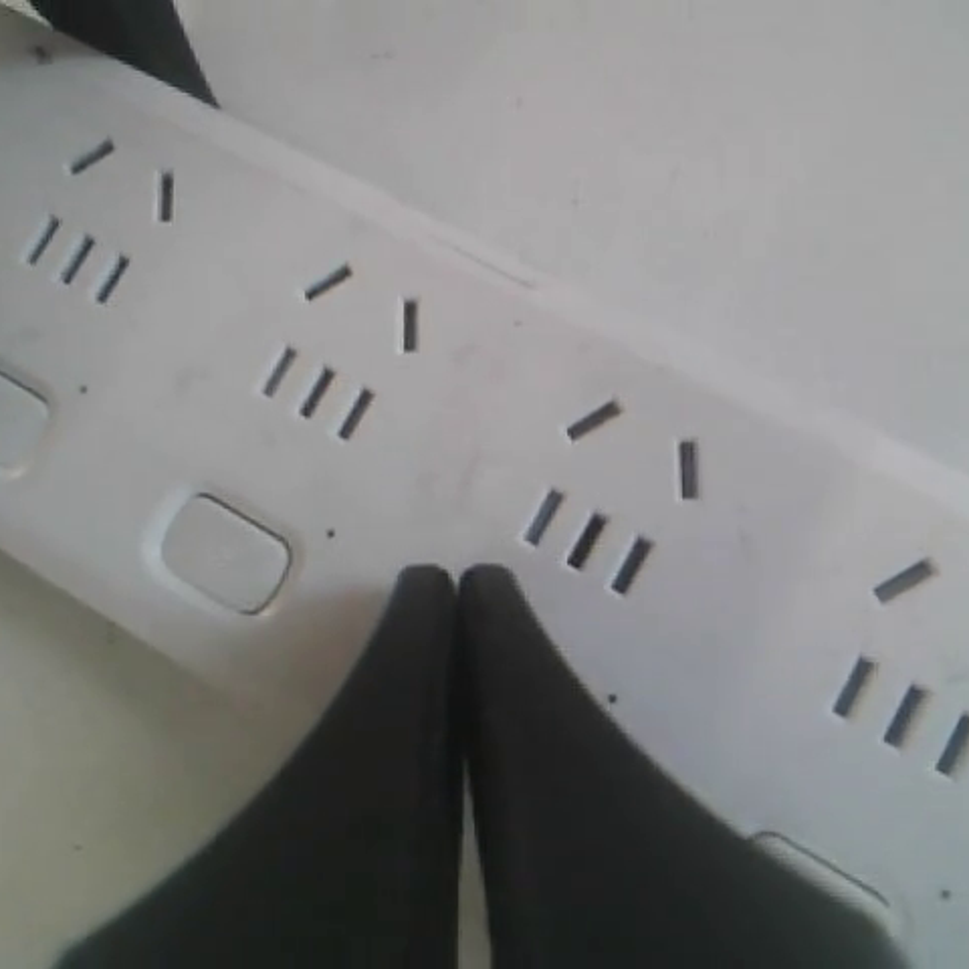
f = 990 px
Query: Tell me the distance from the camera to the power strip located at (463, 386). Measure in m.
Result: 0.120 m.
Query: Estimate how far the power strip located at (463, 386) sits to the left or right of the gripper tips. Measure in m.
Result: 0.004 m right.
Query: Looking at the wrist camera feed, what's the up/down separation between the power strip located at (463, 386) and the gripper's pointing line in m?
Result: 0.037 m up.
